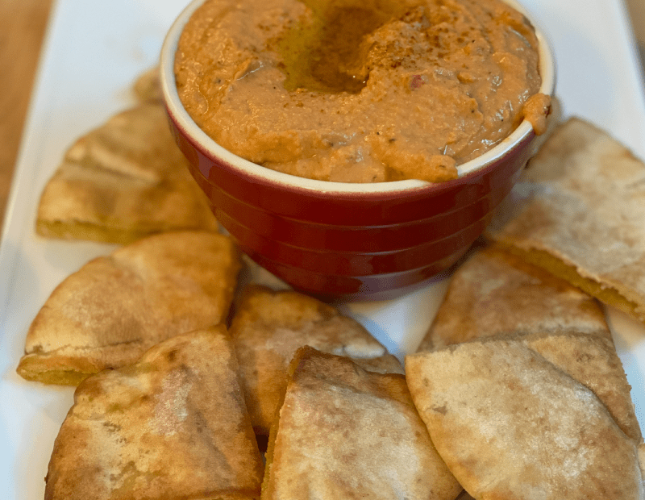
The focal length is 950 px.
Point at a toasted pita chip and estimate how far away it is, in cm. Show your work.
Position in the image: (131, 304)
Endpoints: (18, 367), (235, 249)
Size in pixels = √((235 − 18)² + (367 − 249)²) = 247 px
Actual size ≈ 7.2 cm
Distance from the camera = focal length × actual size / size in pixels = 950 × 7.2 / 247 = 27.7 cm
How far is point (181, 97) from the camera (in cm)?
25.7
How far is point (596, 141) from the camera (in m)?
0.308
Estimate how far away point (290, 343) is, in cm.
26.8
